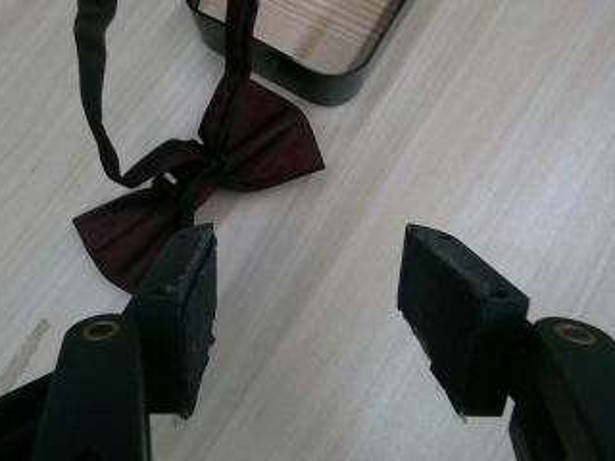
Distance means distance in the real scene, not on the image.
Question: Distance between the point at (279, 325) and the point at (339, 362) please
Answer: 32 millimetres.

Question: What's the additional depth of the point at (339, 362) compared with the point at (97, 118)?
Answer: 56 millimetres.

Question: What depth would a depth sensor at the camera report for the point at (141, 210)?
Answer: 189 millimetres.

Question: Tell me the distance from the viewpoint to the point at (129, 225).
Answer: 189 millimetres.

